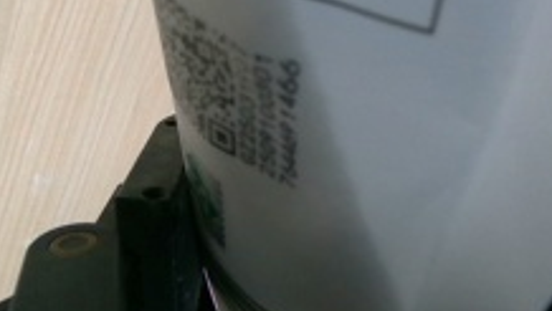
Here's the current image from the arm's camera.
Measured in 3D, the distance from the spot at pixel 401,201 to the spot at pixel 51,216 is 11.7 inches.
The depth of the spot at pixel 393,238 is 2.6 inches.
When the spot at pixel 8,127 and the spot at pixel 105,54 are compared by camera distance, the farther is the spot at pixel 105,54.
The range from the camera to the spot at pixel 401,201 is 2.4 inches.
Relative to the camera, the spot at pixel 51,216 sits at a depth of 12.6 inches.
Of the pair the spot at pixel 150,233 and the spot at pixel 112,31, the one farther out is the spot at pixel 112,31.
